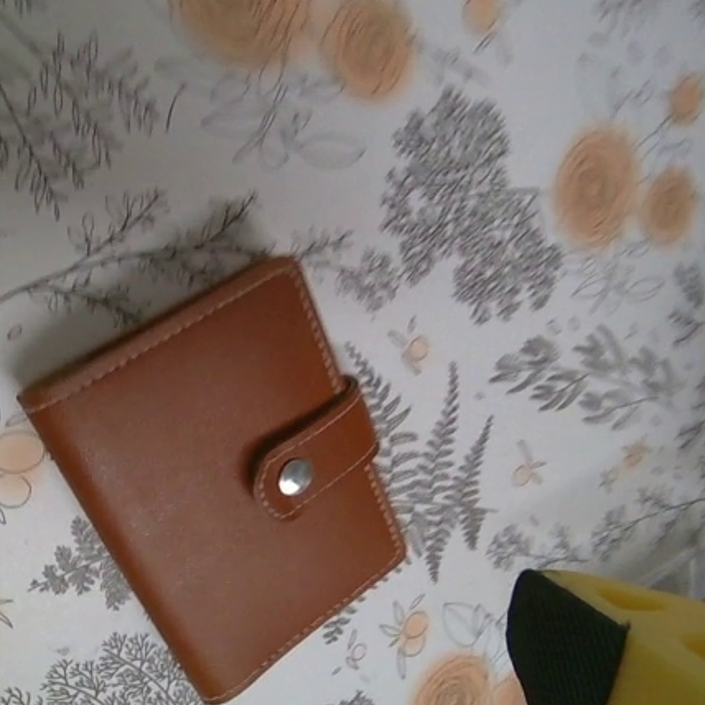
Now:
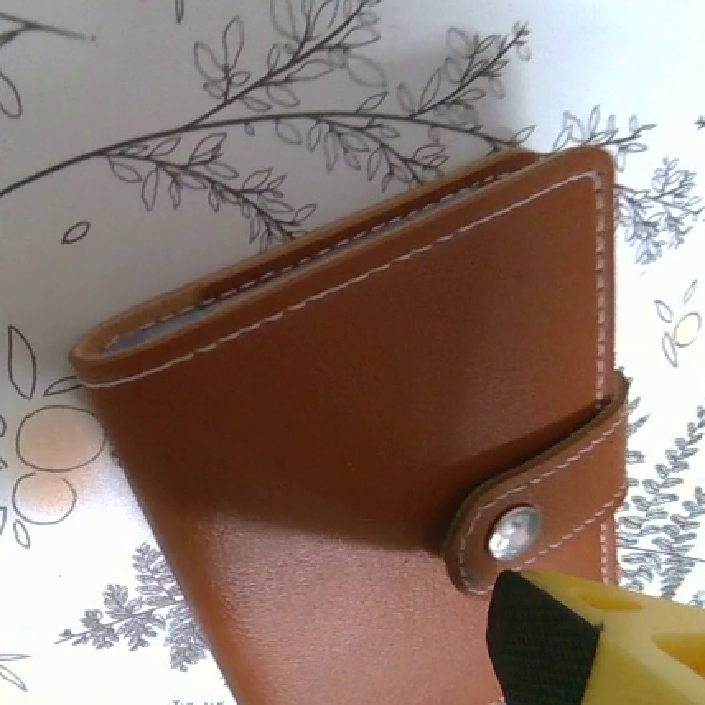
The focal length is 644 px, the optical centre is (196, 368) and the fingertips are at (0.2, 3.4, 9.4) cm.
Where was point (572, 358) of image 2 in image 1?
[310, 370]
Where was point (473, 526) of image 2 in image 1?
[265, 473]
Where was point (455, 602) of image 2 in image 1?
[269, 525]
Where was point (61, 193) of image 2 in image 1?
[5, 311]
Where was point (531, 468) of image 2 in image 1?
[296, 435]
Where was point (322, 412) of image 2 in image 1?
[160, 414]
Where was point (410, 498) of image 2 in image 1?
[224, 461]
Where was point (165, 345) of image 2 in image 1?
[65, 384]
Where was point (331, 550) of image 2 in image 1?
[184, 501]
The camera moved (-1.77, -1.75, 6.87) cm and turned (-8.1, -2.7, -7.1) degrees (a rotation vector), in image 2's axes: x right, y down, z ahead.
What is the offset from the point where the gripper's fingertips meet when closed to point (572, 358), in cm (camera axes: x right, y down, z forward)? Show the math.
Same point in image 1: (310, 370)
Lens distortion: small
With the camera's turn undone = (310, 370) rotated by (8.1, 2.7, 7.1) degrees = (347, 295)
Disparity in x = 347 − 572 = -225 px
Pixels from centre = 347 − 196 = 151 px
Depth = (focal length × move right − pixels from centre × move ahead) ÷ disparity = (644 × (-1.77) − 151 × 6.87) ÷ (-225) = (-1139.88 − 1037.37) ÷ (-225) = -2177.25 ÷ (-225) = 9.7 cm
Right of the camera = (x − centre x) × depth ÷ focal length = (572 − 196) × 9.7 ÷ 644 = 5.7 cm
Down from the camera = (y − centre y) × depth ÷ focal length = (358 − 368) × 9.7 ÷ 644 = -0.2 cm
From the fingertips = (right, down, depth) − fingertips = (5.7, -0.2, 9.7) − (0.2, 3.4, 9.4) = (5.5, -3.6, 0.3) cm
Between the fingers? no
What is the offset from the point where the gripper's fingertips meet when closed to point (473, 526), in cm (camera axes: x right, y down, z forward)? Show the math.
Same point in image 1: (265, 473)
Lens distortion: small
With the camera's turn undone = (265, 473) rotated by (8.1, 2.7, 7.1) degrees = (287, 391)
Disparity in x = 287 − 473 = -186 px
Pixels from centre = 287 − 196 = 91 px
Depth = (focal length × move right − pixels from centre × move ahead) ÷ disparity = (644 × (-1.77) − 91 × 6.87) ÷ (-186) = (-1139.88 − 625.17) ÷ (-186) = -1765.05 ÷ (-186) = 9.5 cm
Right of the camera = (x − centre x) × depth ÷ focal length = (473 − 196) × 9.5 ÷ 644 = 4.1 cm
Down from the camera = (y − centre y) × depth ÷ focal length = (526 − 368) × 9.5 ÷ 644 = 2.3 cm
From the fingertips = (right, down, depth) − fingertips = (4.1, 2.3, 9.5) − (0.2, 3.4, 9.4) = (3.9, -1.1, 0.1) cm
Between the fingers? maybe
